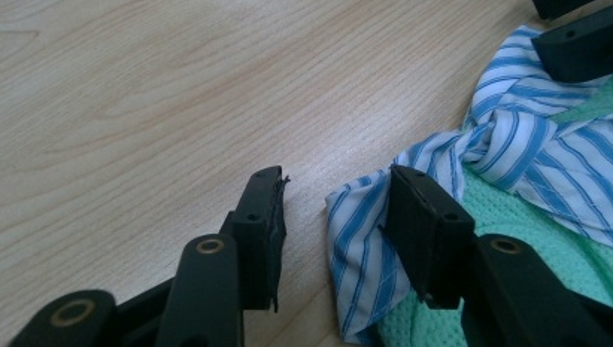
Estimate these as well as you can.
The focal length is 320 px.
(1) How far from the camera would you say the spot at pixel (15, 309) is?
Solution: 99 millimeters
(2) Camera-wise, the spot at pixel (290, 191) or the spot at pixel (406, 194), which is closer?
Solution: the spot at pixel (406, 194)
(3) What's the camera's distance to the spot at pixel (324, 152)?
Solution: 122 millimeters
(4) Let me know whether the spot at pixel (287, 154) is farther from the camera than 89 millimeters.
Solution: yes
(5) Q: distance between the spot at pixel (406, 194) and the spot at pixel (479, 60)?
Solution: 93 millimeters
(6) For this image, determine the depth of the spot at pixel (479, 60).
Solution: 139 millimeters
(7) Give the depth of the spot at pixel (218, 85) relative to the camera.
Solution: 129 millimeters
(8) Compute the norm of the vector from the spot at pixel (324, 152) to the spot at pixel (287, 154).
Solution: 14 millimeters
